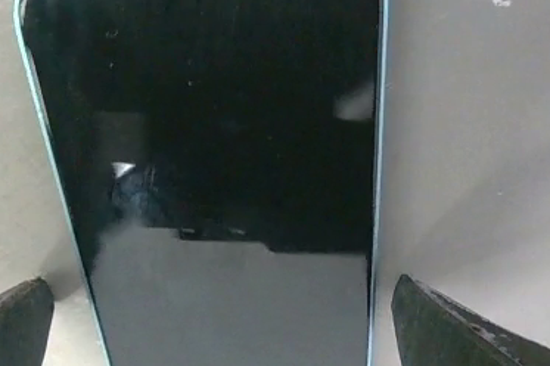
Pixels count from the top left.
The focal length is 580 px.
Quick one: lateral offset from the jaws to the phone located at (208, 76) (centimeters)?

Left by 0.2 cm

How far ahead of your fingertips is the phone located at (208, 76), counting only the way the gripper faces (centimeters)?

1.8 cm

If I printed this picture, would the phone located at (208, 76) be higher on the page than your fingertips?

Yes

